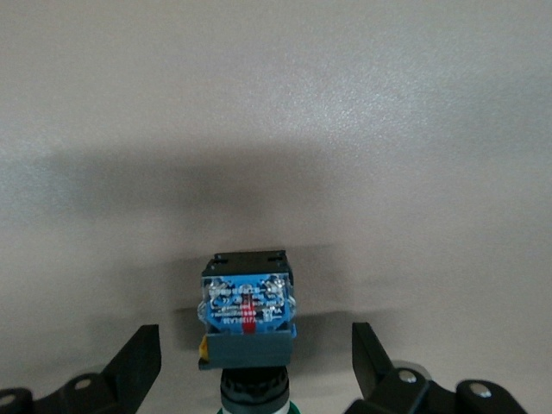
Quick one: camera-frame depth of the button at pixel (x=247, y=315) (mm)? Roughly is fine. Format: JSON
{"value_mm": 124}

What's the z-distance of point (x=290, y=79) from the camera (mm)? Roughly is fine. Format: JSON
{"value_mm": 135}

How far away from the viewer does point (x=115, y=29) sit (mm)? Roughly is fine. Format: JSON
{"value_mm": 131}

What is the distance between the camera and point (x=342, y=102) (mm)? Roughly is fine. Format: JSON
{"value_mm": 136}

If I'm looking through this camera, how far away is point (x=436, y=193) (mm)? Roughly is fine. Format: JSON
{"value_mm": 144}

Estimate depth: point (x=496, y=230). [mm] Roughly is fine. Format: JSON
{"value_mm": 147}

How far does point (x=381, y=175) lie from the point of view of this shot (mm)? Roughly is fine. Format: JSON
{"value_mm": 142}

